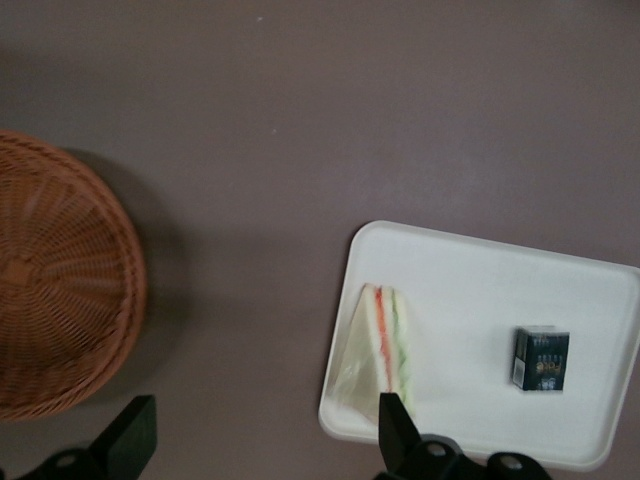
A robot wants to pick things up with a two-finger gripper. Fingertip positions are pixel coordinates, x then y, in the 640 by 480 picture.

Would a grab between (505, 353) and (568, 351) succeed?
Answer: Yes

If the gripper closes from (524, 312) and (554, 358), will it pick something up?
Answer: No

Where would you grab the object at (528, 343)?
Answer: [[498, 375], [568, 373]]

